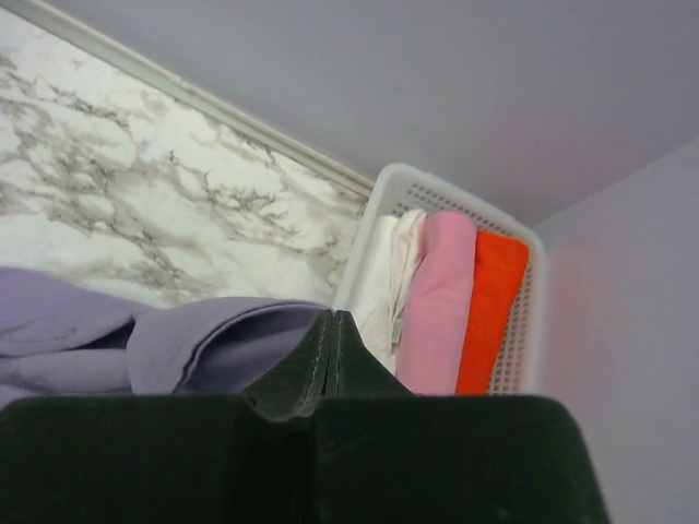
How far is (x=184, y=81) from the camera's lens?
60.7cm

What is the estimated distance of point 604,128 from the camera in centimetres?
46.6

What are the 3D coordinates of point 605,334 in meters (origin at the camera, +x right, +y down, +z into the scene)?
(0.272, 0.076, 0.456)

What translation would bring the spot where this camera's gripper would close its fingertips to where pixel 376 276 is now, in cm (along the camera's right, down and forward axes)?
(3.5, -0.4, 38.3)

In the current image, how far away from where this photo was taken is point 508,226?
594 mm

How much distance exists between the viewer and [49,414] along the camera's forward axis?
3.3 cm

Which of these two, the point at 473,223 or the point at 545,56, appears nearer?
the point at 545,56

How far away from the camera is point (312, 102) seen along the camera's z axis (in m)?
0.574

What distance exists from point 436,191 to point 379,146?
0.105 metres

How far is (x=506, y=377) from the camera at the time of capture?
1.787ft

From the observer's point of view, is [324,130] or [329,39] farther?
[324,130]

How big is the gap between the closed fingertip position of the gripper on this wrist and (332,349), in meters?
0.043

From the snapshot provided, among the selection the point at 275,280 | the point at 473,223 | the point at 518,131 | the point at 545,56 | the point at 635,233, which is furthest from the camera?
the point at 473,223

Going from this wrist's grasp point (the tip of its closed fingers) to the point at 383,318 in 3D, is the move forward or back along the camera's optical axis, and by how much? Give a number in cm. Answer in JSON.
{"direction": "forward", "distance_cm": 37.1}

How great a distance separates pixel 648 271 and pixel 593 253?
3.32 inches

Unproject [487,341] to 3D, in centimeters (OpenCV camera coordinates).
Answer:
(17.4, 9.9, 55.3)

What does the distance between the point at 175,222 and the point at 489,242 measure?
413 millimetres

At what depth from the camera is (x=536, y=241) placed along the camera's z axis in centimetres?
59.7

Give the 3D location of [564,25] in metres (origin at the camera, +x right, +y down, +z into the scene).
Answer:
(0.194, -0.219, 0.389)

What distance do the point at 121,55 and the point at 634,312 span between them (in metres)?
0.712

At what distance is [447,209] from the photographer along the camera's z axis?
23.35 inches

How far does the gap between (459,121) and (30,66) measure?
544 millimetres

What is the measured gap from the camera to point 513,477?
0.098ft

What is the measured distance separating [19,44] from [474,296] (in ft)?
2.183

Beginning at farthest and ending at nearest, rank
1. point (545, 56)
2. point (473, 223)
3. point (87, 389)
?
point (473, 223)
point (545, 56)
point (87, 389)

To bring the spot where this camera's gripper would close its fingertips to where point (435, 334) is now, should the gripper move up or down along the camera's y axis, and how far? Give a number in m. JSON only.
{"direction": "down", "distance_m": 0.062}

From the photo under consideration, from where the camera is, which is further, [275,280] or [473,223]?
[473,223]
